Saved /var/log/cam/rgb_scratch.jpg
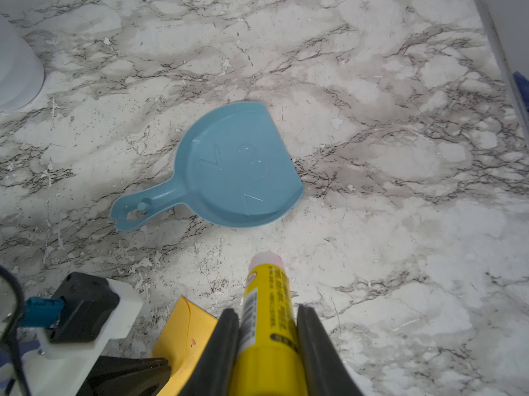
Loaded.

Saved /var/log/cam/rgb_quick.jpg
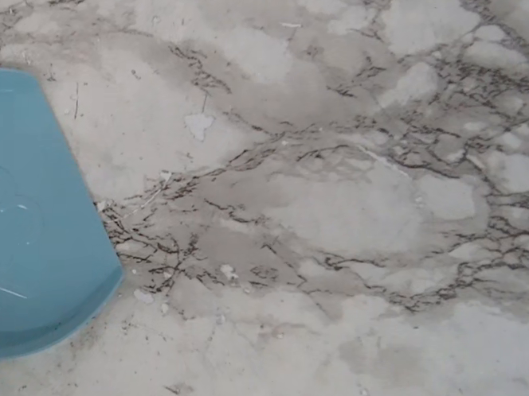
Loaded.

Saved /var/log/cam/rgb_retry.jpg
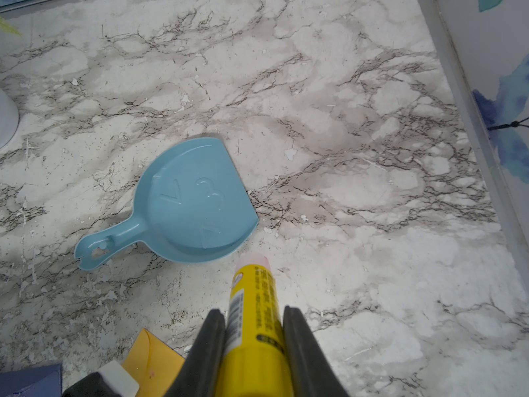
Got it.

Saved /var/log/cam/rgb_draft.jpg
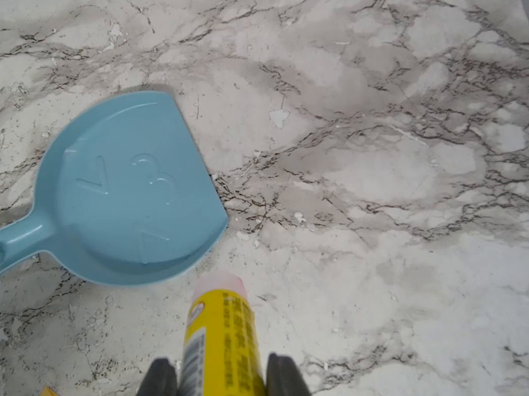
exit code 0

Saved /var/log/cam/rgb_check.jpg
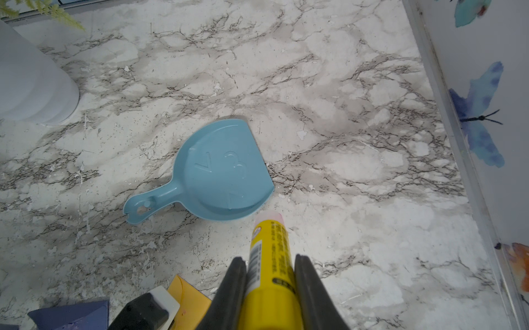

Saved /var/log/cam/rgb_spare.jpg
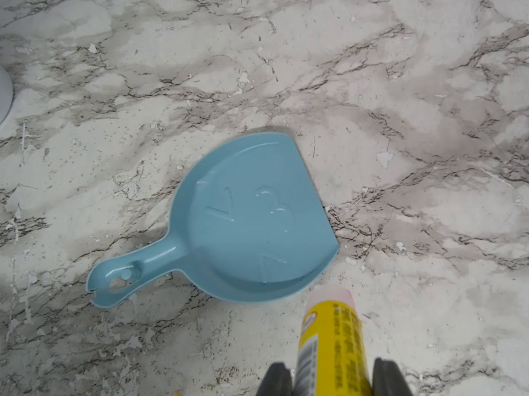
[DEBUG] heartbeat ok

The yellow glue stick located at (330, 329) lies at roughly 9.3 cm from the camera.
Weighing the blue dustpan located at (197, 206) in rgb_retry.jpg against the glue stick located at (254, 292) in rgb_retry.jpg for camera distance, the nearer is the glue stick.
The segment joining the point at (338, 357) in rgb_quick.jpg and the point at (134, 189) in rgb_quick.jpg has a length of 13.1 cm.
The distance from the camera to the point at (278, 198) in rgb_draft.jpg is 27.9 cm.
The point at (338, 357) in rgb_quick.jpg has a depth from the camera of 29.4 cm.
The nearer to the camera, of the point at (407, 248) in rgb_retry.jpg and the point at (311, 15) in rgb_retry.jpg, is the point at (407, 248) in rgb_retry.jpg.
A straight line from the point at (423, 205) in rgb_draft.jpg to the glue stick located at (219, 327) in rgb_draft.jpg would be 23.6 cm long.
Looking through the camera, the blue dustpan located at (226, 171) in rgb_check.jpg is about 29.1 cm away.
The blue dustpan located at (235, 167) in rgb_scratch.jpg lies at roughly 27.2 cm from the camera.
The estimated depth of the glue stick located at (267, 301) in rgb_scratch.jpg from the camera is 8.4 cm.
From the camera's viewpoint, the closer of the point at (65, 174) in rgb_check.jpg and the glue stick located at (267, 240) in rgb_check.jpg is the glue stick located at (267, 240) in rgb_check.jpg.
